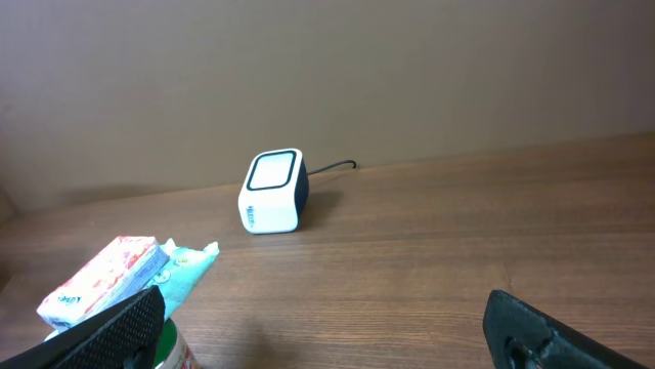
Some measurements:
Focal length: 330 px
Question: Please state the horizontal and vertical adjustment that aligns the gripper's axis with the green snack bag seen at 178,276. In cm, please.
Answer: Left: 11.5 centimetres, then down: 10.2 centimetres.

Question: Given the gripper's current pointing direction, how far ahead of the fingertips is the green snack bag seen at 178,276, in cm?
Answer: About 13.3 centimetres.

